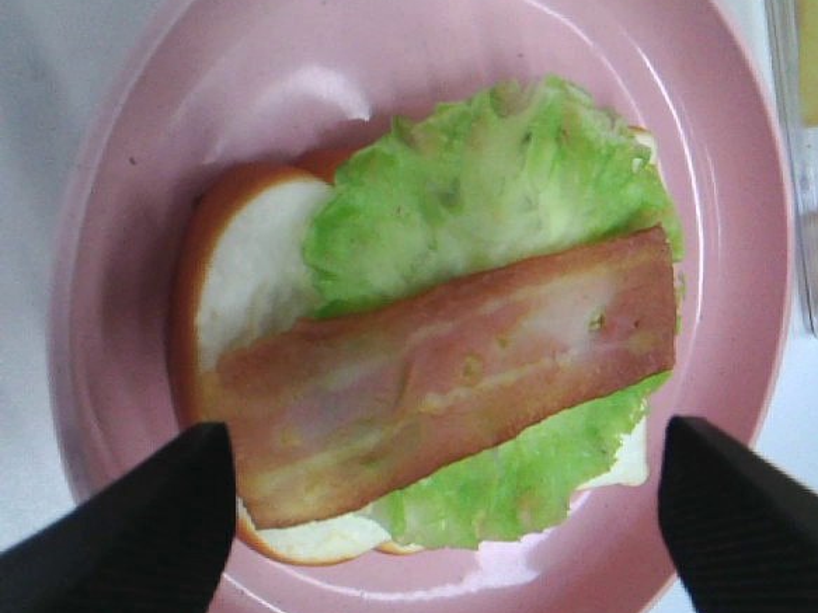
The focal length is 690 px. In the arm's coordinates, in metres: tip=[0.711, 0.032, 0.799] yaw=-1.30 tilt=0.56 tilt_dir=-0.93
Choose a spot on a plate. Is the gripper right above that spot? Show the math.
Plate: at (250, 70)
Spot straight below the gripper: (366, 410)
Gap right in the picture ≈ -0.014 m
Gap up in the picture ≈ 0.071 m
Picture right, in the arm's axes = (cos(yaw), sin(yaw)) = (cos(-1.30), sin(-1.30)) = (0.267, -0.964)
Picture up, in the arm's axes = (-sin(yaw), cos(yaw)) = (0.964, 0.267)
Move = gap right × picture right + gap up × picture up = -0.014 × (0.267, -0.964) + 0.071 × (0.964, 0.267) = (0.065, 0.032) m
Goal = tip + move = (0.711, 0.032) + (0.065, 0.032) = (0.776, 0.064) m
Length of the move = √(0.065² + 0.032²) = 0.072 m
Lined up (within 0.02 m)? 0.072 ≥ 0.02, so no
